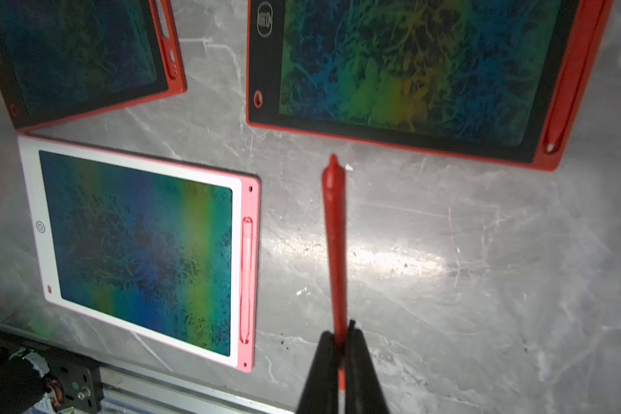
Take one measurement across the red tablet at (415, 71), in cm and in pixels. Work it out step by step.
Real size ≈ 22.4 cm
Opposite edges: (247, 71), (590, 71)
Size in pixels = 590 - 247 = 343 px
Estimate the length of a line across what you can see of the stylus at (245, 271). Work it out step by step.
Real size ≈ 12.3 cm
Opposite edges: (244, 343), (247, 217)
Size in pixels = √((247 - 244)² + (343 - 217)²) = 126 px
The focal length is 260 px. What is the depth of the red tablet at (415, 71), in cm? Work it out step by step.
Depth = focal length × real size / size in pixels = 260 × 22.4 / 343 = 17.0 cm
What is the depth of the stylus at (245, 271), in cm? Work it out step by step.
Depth = focal length × real size / size in pixels = 260 × 12.3 / 126 = 25.4 cm
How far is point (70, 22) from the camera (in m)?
0.24
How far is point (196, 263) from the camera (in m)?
0.26
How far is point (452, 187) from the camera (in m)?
0.18
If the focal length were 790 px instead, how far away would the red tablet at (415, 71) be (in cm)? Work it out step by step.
Depth = focal length × real size / size in pixels = 790 × 22.4 / 343 = 51.6 cm
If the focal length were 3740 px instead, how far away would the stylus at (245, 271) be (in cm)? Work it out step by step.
Depth = focal length × real size / size in pixels = 3740 × 12.3 / 126 = 365.1 cm
